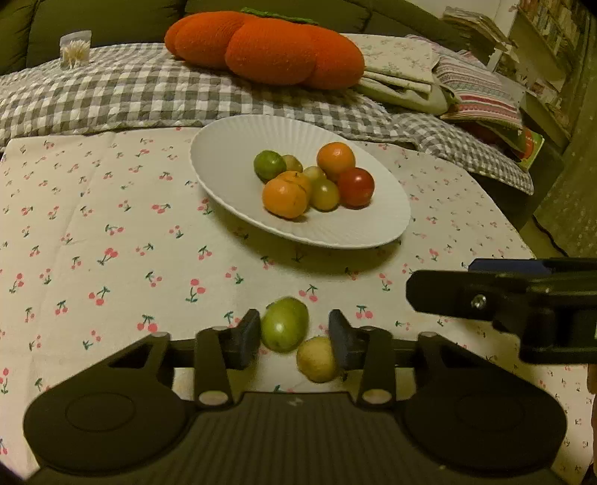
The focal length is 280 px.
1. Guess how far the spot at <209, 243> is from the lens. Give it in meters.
Looks like 0.206 m.
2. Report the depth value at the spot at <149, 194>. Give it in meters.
Close to 0.228 m.
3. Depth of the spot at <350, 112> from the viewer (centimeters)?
It's 40.7 cm away.
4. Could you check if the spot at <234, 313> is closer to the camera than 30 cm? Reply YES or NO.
YES.
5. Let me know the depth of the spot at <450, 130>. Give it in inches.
Looks like 21.0 in.
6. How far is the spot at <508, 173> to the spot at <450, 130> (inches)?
Roughly 9.3 in.
